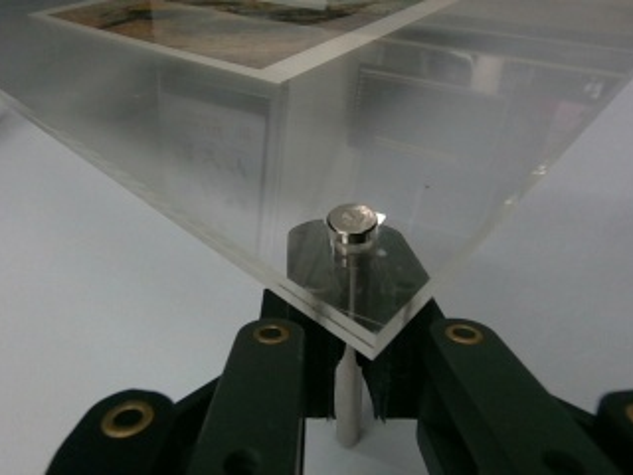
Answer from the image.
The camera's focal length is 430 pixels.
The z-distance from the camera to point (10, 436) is 12.7 cm.
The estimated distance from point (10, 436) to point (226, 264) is 8.3 cm.
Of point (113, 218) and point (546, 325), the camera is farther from point (113, 218).
